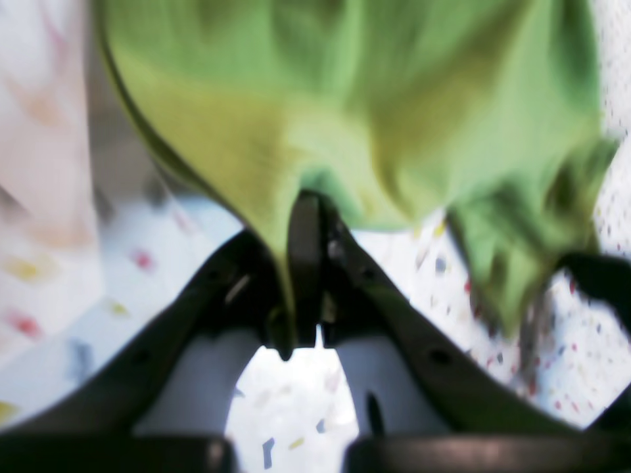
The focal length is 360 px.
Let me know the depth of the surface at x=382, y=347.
2.8 inches

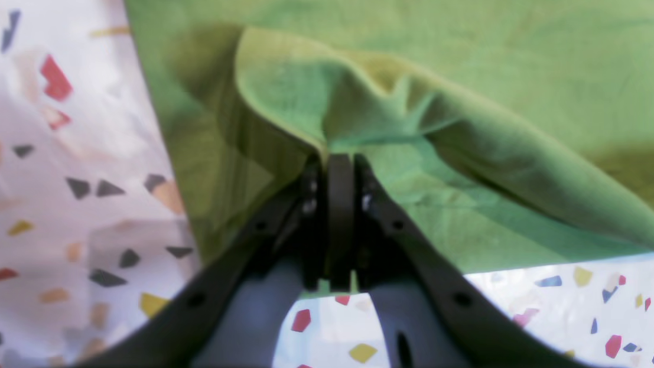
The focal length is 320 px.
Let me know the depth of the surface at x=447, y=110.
5.0 inches

